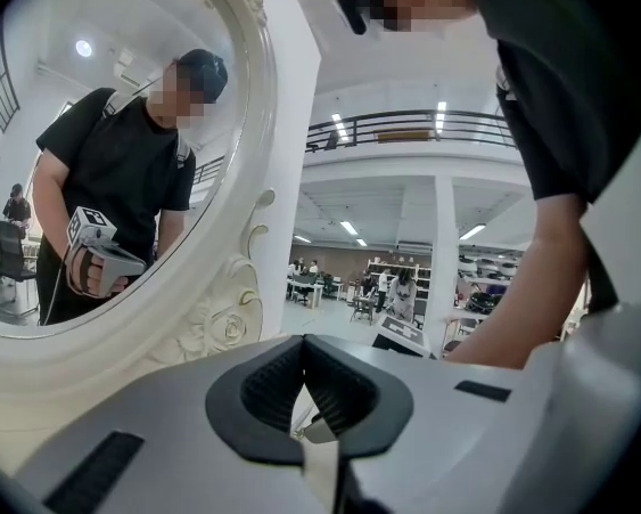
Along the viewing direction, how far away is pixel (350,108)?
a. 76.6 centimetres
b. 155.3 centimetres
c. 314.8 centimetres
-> c
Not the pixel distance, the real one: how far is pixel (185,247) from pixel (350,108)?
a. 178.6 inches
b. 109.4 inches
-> a
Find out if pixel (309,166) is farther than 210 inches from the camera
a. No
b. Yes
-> a
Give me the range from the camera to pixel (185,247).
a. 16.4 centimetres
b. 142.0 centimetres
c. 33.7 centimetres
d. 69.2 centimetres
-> a
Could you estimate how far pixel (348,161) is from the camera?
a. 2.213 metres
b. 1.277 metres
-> a
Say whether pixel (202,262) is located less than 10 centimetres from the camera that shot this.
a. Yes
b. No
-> b
